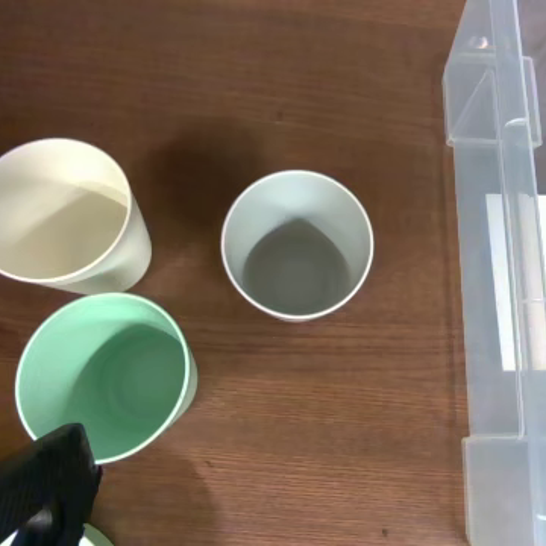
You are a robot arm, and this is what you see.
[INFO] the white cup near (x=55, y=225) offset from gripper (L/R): 17.0 centimeters to the left
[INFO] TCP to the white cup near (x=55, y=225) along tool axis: 21.0 centimeters
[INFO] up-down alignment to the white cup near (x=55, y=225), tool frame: 3.2 centimeters down
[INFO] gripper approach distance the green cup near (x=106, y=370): 17.0 centimeters
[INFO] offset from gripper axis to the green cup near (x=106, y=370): 13.8 centimeters to the left, 11.1 centimeters down
